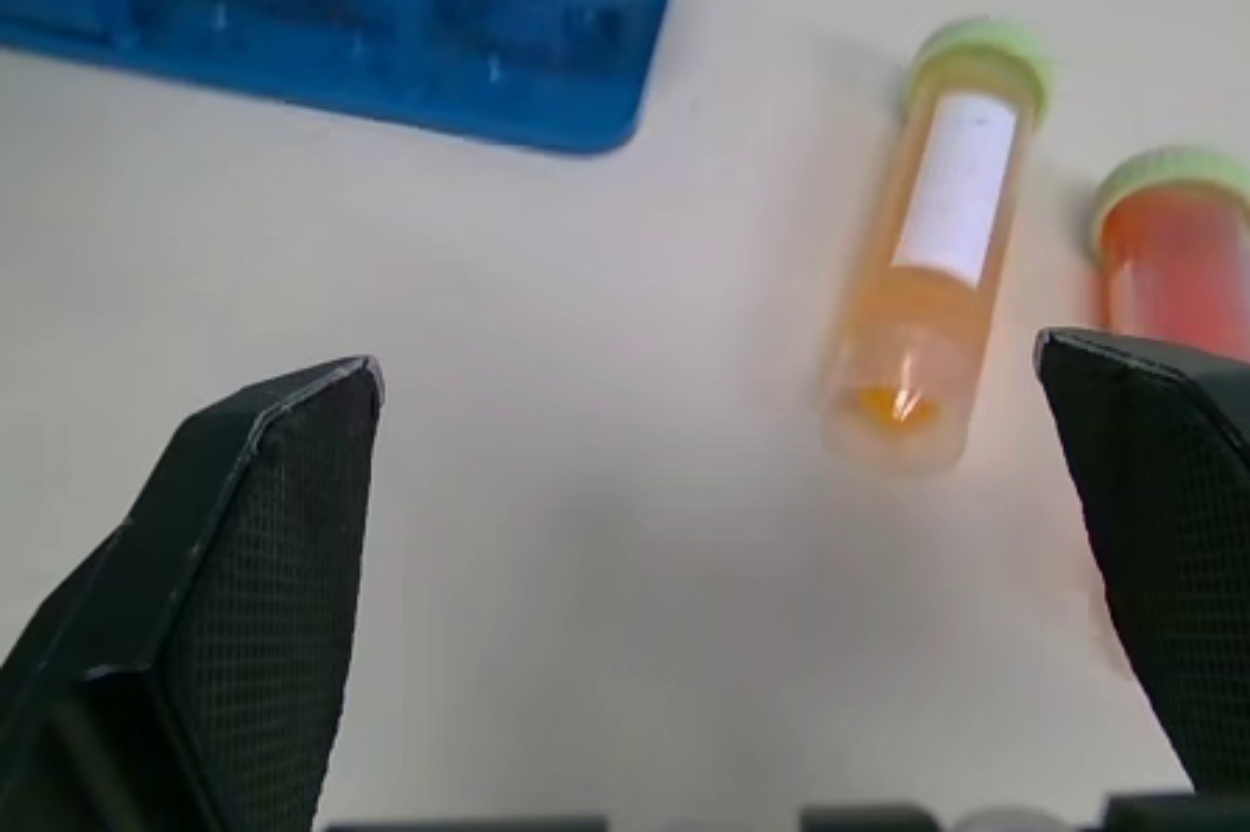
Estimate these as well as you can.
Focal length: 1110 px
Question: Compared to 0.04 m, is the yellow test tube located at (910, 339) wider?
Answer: no

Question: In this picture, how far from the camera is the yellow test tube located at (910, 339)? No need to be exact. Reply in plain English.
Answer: The yellow test tube located at (910, 339) lies at roughly 0.21 m from the camera.

